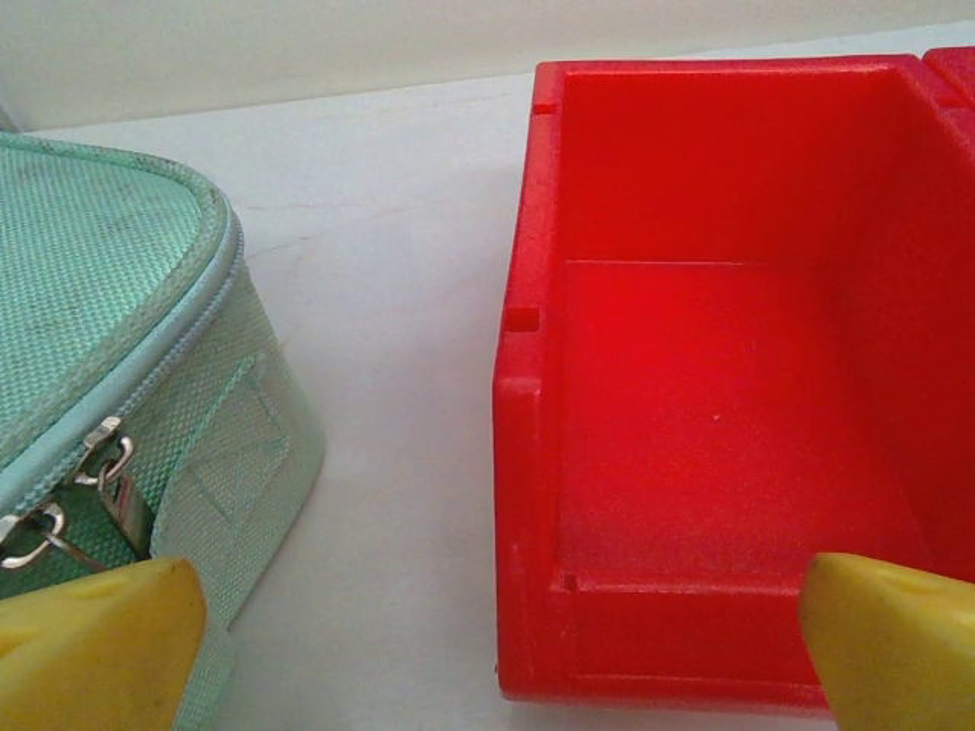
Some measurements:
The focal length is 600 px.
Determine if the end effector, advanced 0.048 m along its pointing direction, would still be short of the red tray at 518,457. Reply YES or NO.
NO.
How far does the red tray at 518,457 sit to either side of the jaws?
0.004 m to the right.
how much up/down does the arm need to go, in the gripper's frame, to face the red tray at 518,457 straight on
0.009 m up.
